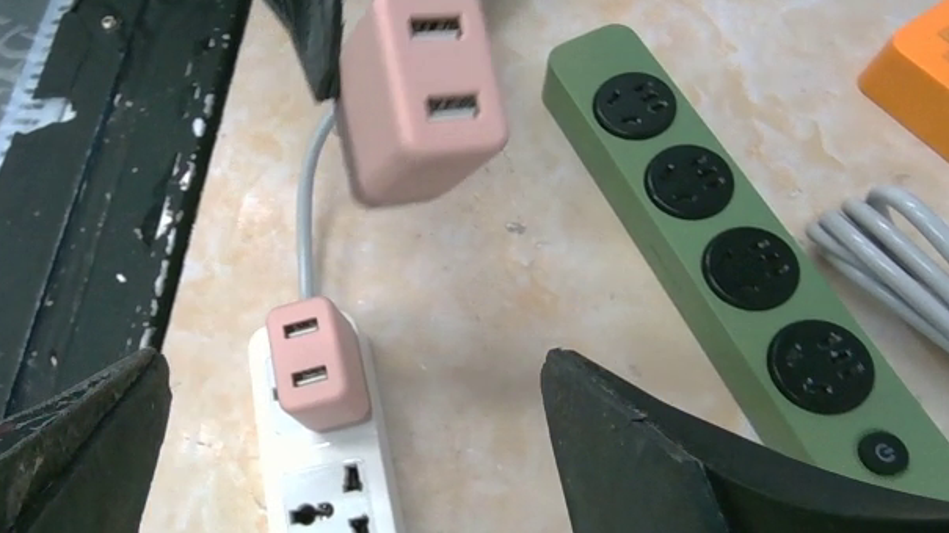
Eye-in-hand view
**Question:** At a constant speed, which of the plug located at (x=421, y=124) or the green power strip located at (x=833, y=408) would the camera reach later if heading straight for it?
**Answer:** the green power strip

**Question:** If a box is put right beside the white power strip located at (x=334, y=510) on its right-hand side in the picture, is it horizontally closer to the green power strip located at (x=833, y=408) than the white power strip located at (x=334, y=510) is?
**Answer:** yes

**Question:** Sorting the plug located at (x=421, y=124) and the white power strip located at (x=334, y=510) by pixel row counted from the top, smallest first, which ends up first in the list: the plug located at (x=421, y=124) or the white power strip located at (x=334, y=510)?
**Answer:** the plug

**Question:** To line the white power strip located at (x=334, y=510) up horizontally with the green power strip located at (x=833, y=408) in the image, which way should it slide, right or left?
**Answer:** right

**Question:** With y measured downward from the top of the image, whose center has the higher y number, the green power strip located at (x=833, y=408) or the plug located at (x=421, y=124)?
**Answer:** the green power strip

